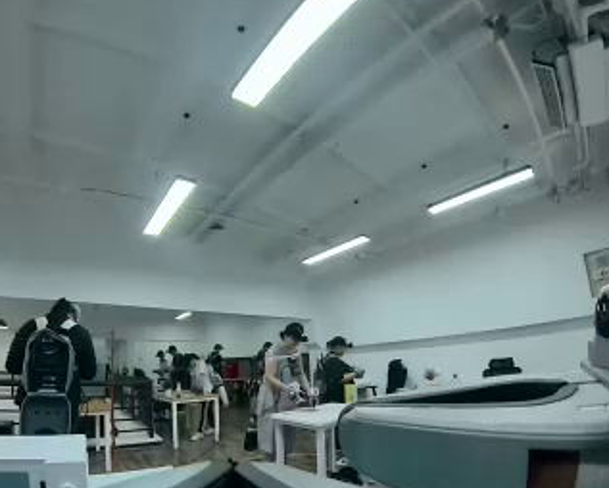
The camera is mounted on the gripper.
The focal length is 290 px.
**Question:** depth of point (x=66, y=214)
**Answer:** 3.42 metres

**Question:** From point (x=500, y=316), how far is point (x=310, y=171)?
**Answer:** 3.40 metres

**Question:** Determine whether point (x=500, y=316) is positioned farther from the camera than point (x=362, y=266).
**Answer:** no

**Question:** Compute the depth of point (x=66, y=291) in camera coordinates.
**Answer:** 3.08 metres

